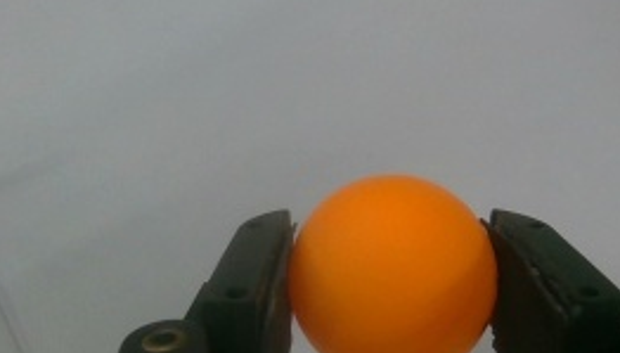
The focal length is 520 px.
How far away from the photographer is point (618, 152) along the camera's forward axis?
0.751 feet

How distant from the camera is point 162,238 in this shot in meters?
0.203

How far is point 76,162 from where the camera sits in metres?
0.217

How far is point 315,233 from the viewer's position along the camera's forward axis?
90 millimetres

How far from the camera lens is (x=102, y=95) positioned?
0.233 metres

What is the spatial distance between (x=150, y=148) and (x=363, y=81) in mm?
99

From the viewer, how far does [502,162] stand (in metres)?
0.225

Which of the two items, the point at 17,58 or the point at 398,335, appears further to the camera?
the point at 17,58

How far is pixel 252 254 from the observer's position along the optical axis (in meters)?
0.086

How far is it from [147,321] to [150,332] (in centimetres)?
12.8

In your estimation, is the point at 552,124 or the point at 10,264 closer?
the point at 10,264

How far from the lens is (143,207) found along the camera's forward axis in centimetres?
20.9

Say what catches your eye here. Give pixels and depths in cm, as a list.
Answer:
- orange ball [391,280]: 8.0 cm

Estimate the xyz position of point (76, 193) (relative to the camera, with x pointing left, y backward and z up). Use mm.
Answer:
(93, -211, -7)

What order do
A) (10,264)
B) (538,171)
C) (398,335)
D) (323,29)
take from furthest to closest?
(323,29), (538,171), (10,264), (398,335)

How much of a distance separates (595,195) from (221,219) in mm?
162

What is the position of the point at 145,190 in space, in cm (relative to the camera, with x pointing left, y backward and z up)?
(6.6, -21.2, -0.6)

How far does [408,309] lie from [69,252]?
6.34 inches
